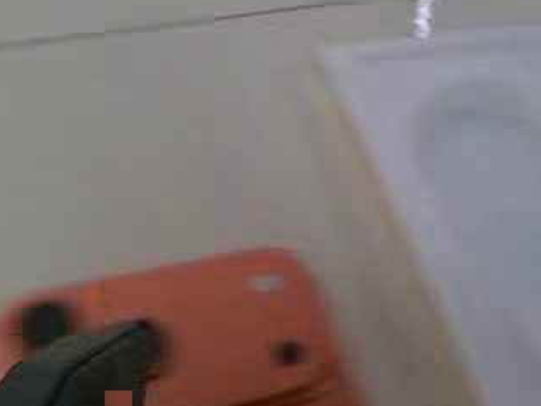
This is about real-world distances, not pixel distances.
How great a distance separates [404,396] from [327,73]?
128 millimetres

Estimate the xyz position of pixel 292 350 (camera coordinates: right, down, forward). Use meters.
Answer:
(0.005, 0.035, 0.159)

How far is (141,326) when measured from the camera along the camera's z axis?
0.097 m

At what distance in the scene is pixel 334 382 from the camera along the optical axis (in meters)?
0.156

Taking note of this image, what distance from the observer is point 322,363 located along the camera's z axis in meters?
0.157

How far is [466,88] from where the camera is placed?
24.4 cm

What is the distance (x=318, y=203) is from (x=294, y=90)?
0.174ft

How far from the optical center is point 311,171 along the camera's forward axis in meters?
0.215

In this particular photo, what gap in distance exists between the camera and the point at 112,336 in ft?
0.292

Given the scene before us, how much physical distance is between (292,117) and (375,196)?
0.043 m

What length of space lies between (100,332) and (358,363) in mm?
90

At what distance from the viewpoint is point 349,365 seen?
16.6cm

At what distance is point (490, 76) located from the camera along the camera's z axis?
248 mm

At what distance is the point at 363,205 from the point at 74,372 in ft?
0.462

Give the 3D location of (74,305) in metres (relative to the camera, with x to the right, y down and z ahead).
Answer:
(-0.047, 0.025, 0.166)

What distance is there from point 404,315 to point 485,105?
96 millimetres

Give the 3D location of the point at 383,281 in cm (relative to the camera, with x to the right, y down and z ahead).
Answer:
(3.2, 2.2, 18.6)

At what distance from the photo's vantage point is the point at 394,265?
190mm
